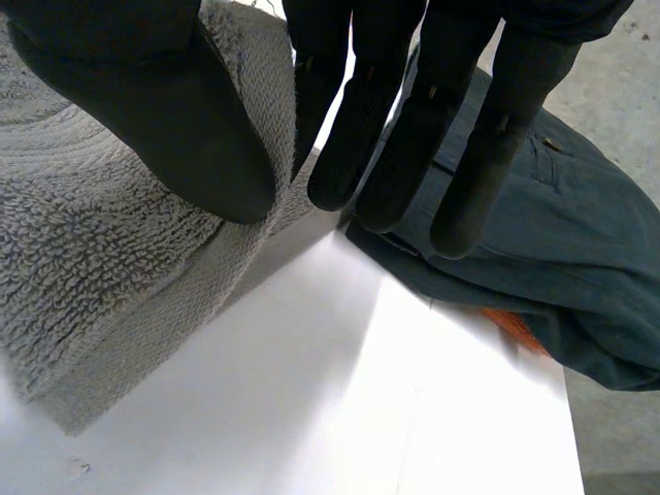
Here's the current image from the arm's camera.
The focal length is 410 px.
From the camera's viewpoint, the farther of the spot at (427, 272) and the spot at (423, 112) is the spot at (427, 272).
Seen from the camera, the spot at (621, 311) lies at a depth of 22.2 centimetres.
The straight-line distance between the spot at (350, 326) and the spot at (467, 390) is 8.5 centimetres.
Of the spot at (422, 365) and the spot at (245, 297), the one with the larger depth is the spot at (422, 365).
